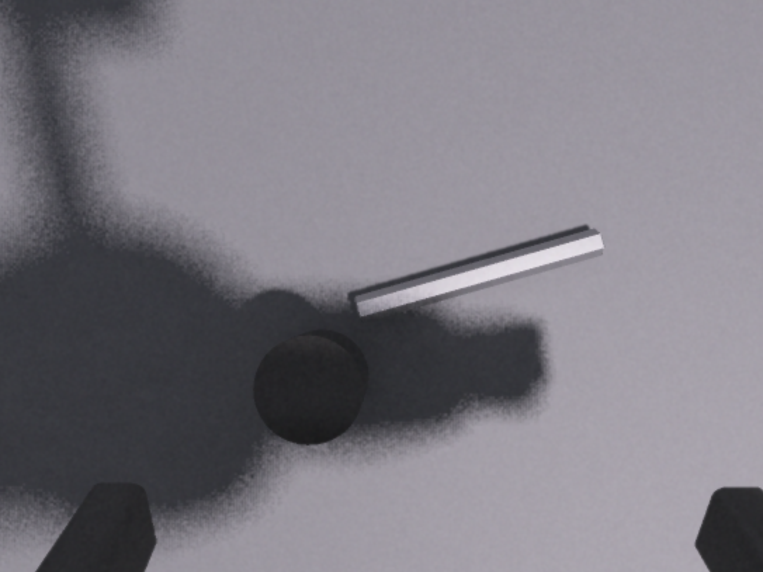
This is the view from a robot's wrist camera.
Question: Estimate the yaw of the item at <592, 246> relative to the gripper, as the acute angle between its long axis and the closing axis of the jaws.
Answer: 17°.

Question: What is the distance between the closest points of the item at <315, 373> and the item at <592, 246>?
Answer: 0.2 in.

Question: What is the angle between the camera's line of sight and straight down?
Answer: 2°.

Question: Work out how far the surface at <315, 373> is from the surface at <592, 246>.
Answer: 3.1 in.

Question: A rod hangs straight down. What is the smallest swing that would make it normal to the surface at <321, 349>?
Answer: 0°.

